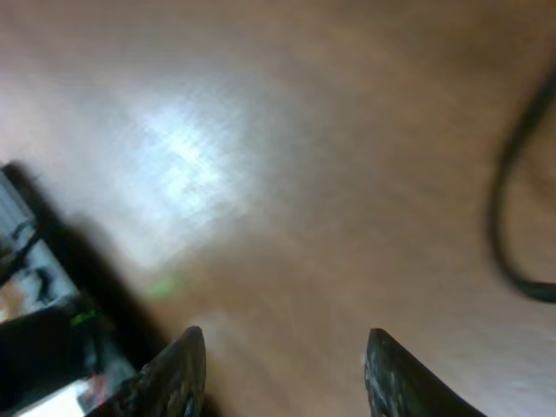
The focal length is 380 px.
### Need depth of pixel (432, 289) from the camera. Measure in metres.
0.175

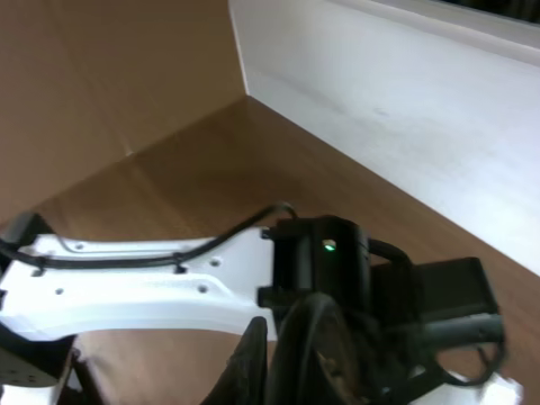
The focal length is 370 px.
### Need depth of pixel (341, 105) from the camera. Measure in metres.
0.868

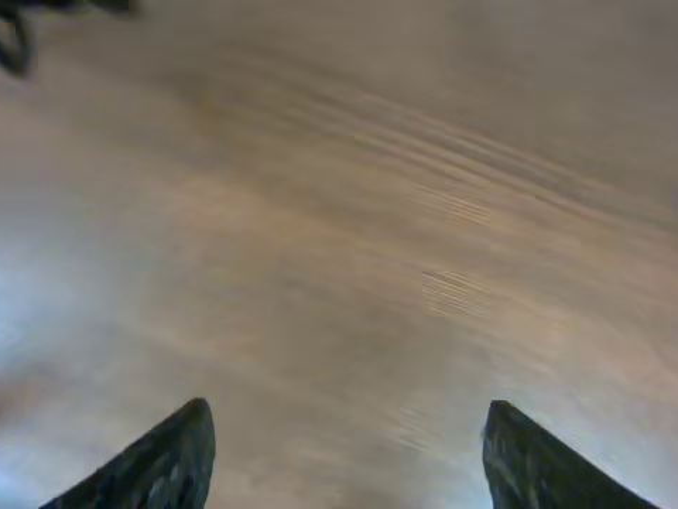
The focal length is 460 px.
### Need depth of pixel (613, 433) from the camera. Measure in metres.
0.282

